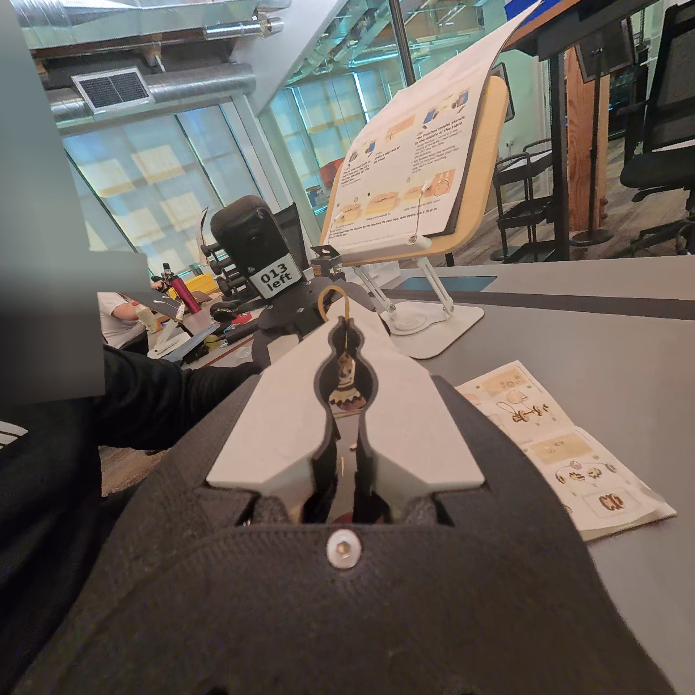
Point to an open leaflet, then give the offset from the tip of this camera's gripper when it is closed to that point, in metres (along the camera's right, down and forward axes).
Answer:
[545,443], offset (0.180, 0.103, 0.113)

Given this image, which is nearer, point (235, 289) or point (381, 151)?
point (381, 151)

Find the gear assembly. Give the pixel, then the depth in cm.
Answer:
[346,398], 16.3 cm

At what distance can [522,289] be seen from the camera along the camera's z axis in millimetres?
535

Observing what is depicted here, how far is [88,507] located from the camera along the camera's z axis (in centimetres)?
30.8

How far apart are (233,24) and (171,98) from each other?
123.2 cm

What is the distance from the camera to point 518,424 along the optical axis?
0.289m

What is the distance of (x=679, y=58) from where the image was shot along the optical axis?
132.9 centimetres

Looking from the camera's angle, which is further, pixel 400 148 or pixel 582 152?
pixel 582 152

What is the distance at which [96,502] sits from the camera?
1.063 feet

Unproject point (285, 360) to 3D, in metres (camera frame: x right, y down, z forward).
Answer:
(-0.022, 0.005, 0.101)

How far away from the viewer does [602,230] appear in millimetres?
2079

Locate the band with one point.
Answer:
[333, 287]

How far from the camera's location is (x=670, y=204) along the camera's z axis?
6.857 ft

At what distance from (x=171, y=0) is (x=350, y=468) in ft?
13.289

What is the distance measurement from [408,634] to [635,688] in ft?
0.100

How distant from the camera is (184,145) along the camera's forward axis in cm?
445.6

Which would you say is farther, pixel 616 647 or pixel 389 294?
pixel 389 294

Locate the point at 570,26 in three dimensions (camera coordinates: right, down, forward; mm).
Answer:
(845, -1219, 1106)

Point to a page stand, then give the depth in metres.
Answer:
(479,174), 0.360 metres

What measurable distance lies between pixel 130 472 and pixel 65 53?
4031 millimetres
